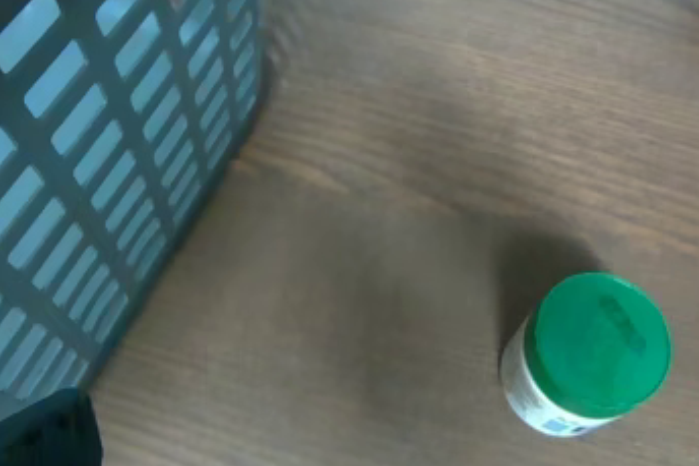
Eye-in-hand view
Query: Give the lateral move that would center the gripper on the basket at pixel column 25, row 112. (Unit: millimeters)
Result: 113 millimetres left.
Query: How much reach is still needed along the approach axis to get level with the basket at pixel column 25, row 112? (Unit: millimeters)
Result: 114 millimetres.
